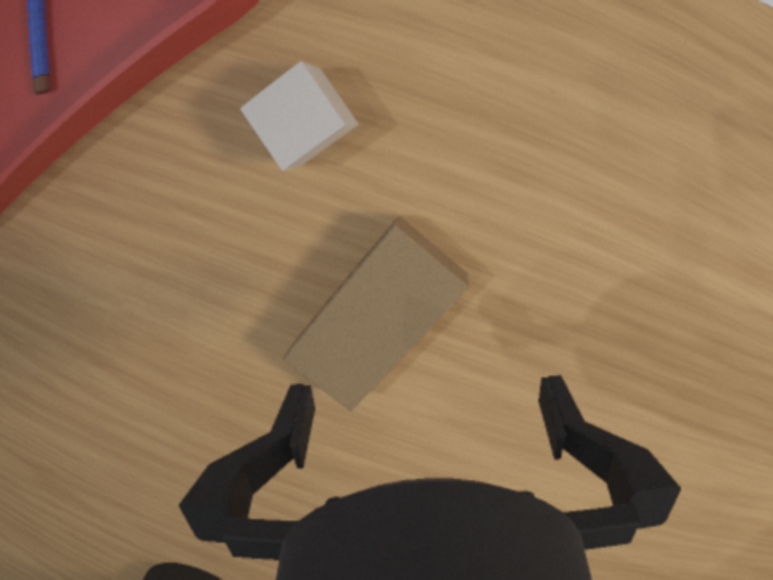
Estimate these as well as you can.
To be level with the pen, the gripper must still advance 119 mm.
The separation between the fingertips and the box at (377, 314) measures 77 mm.
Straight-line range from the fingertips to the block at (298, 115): 111 mm.
